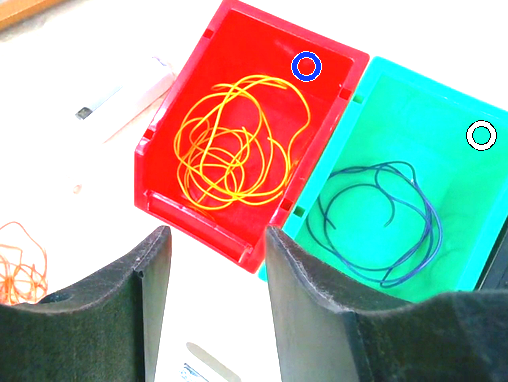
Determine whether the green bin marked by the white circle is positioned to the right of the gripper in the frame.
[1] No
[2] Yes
2

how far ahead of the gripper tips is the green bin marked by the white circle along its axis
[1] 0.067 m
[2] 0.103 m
2

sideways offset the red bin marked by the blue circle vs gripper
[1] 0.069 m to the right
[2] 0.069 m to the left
1

